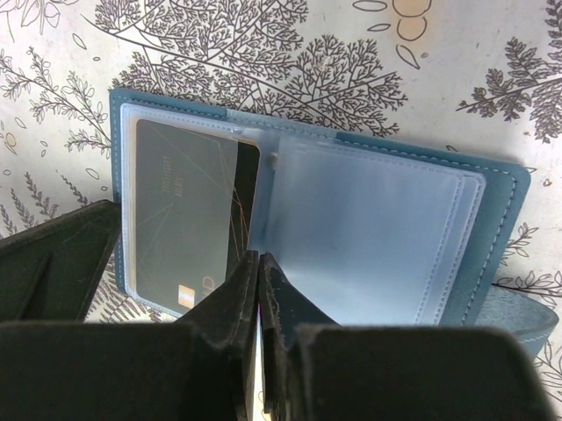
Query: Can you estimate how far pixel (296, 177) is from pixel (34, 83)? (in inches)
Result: 5.5
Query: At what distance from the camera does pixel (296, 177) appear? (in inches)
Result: 5.3
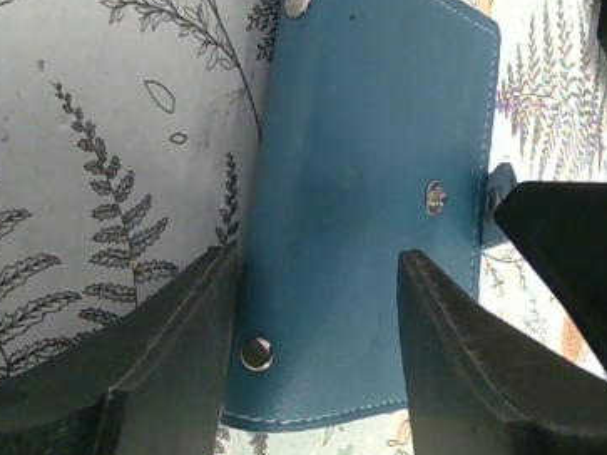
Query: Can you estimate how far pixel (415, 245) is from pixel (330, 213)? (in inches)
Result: 1.3
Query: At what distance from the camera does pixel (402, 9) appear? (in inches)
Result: 6.5
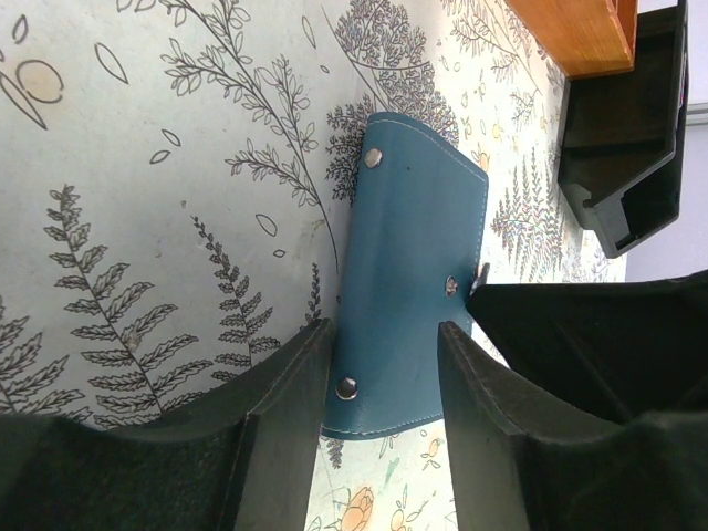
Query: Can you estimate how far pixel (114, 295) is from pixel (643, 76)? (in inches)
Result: 15.2
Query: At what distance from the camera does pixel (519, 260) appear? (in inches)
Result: 11.8
